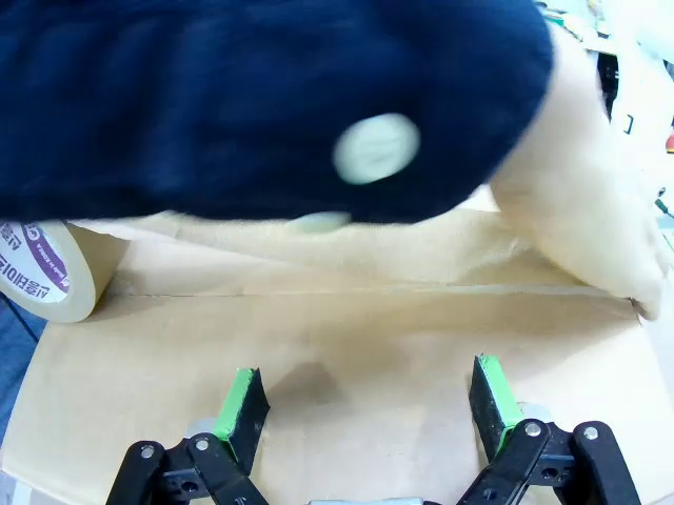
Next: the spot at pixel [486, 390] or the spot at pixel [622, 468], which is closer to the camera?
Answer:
the spot at pixel [622, 468]
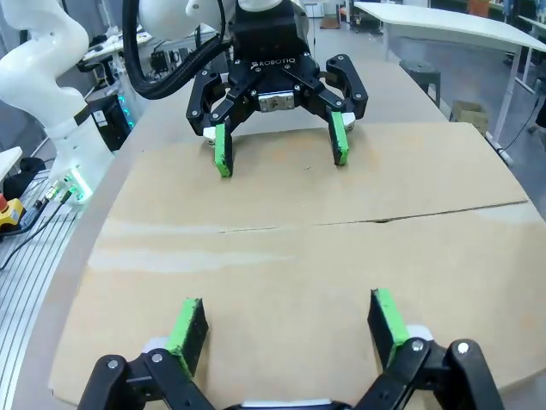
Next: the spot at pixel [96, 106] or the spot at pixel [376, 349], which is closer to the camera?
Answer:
the spot at pixel [376, 349]
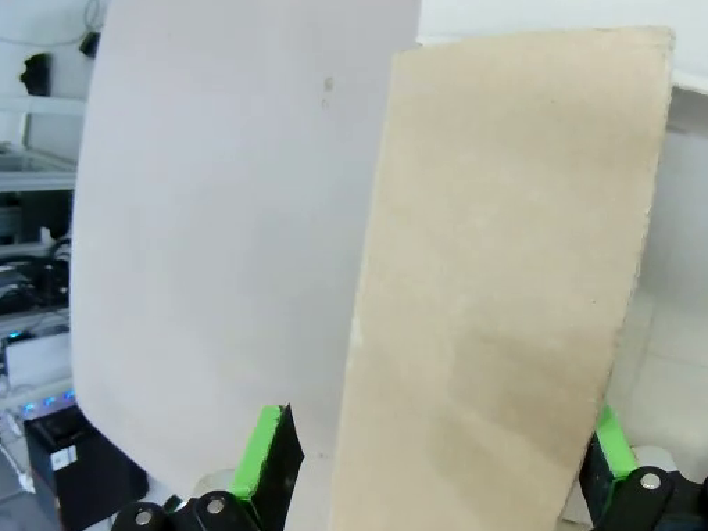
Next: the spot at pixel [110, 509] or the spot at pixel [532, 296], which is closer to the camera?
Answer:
the spot at pixel [532, 296]
